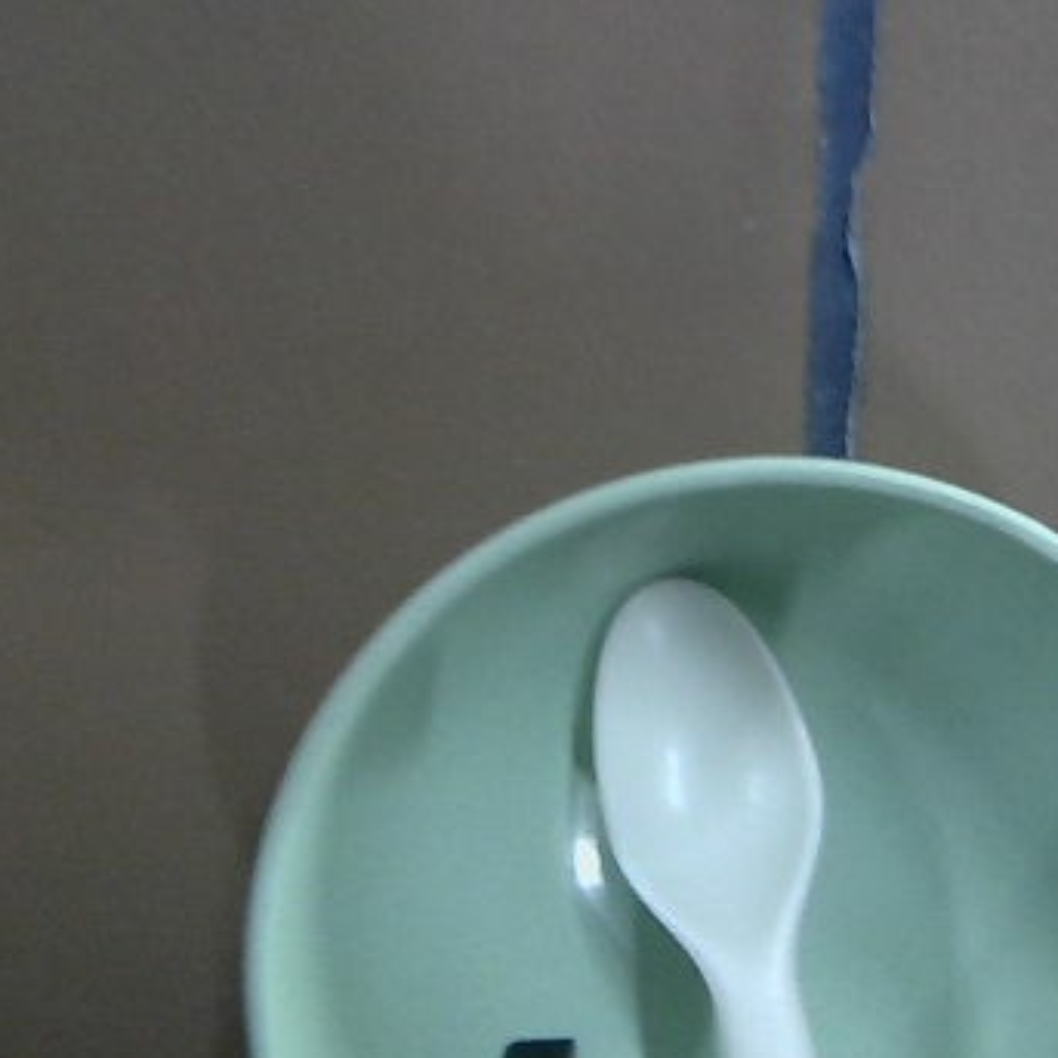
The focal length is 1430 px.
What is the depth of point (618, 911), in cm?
23.0
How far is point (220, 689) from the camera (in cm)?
23.4
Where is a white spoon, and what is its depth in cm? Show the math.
Position in the image: (710, 791)
Opposite edges: (707, 590), (707, 985)
Span in the image = 985 - 590 = 395 px
Real span ≈ 5.6 cm
Distance from the camera = focal length × real span / span in the image = 1430 × 5.6 / 395 = 20.3 cm
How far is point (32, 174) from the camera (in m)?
0.23
